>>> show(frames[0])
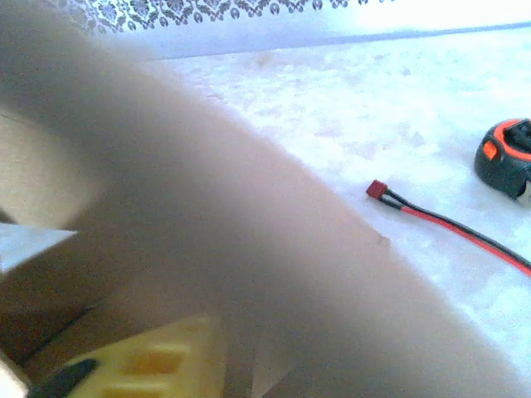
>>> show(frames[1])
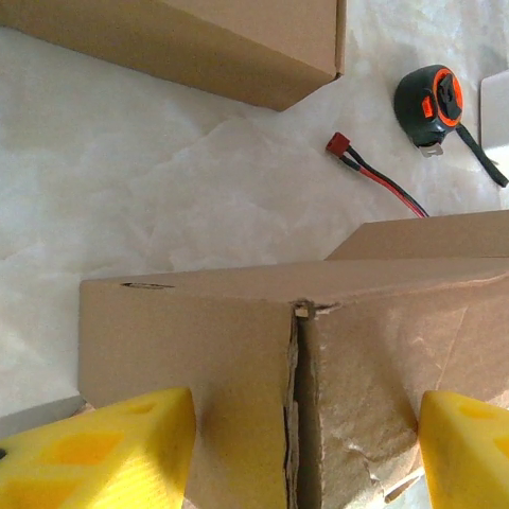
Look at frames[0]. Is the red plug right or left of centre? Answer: right
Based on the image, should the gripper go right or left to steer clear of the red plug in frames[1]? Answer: left
